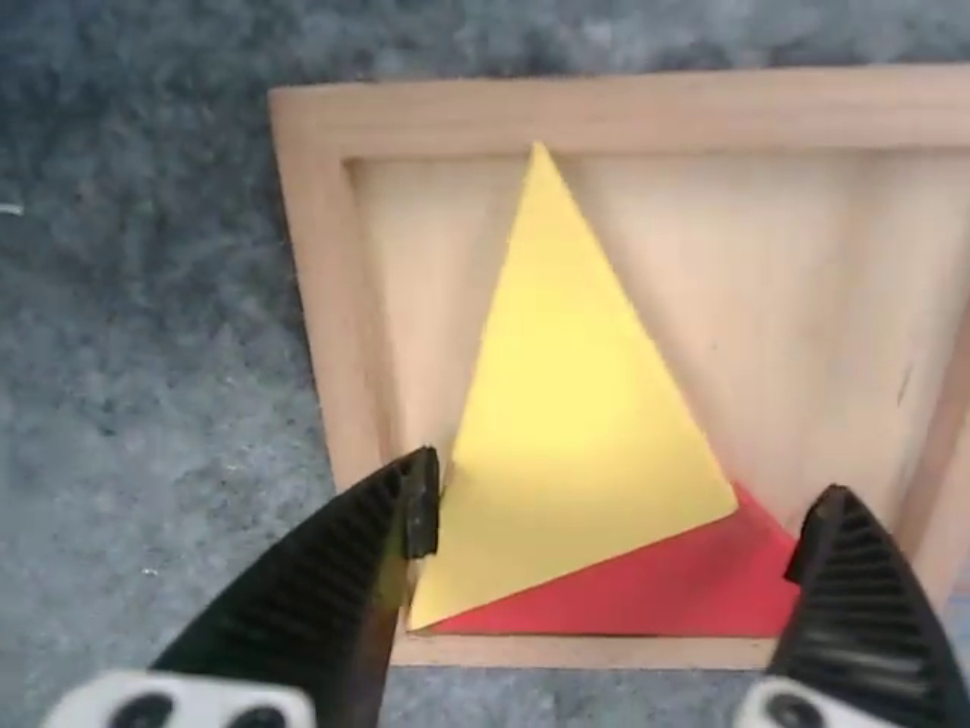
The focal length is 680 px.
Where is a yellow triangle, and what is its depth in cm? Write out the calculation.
Pixel: (584, 463)
Opposite edges: (472, 385), (707, 446)
Size in the image = sqrt((707 - 472)**2 + (446 - 385)**2) = 243 px
True size ~ 4.2 cm
Depth = focal length * true size / size in the image = 680 * 4.2 / 243 = 11.8 cm
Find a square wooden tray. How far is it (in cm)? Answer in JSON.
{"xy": [779, 213], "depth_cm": 11.1}
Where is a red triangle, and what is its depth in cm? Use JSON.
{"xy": [705, 583], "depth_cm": 14.1}
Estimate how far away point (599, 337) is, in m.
0.11
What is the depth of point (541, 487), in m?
0.12
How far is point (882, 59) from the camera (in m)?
0.10
